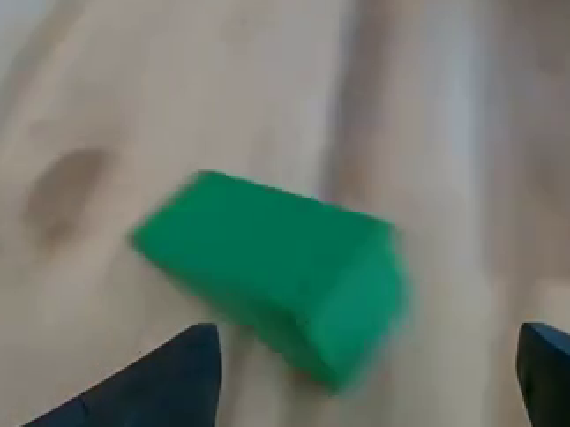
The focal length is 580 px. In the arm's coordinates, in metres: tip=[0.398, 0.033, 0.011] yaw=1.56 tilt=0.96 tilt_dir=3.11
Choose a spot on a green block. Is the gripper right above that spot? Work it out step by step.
Green block: at (277, 254)
Where the gripper would land: (366, 386)
Error right in the picture ≈ -0.019 m
Error up in the picture ≈ 0.019 m
Picture right, in the arm's axes = (cos(yaw), sin(yaw)) = (cos(1.56), sin(1.56)) = (0.011, 1.000)
Picture up, in the arm's axes = (-sin(yaw), cos(yaw)) = (-1.000, 0.011)
Move = error right × picture right + error up × picture up = -0.019 × (0.011, 1.000) + 0.019 × (-1.000, 0.011) = (-0.019, -0.019) m
New position = tip + move = (0.398, 0.033) + (-0.019, -0.019) = (0.379, 0.014) m
Distance to move = √((-0.019)² + (-0.019)²) = 0.027 m
Lined up (within 0.02 m)? 0.027 ≥ 0.02, so no
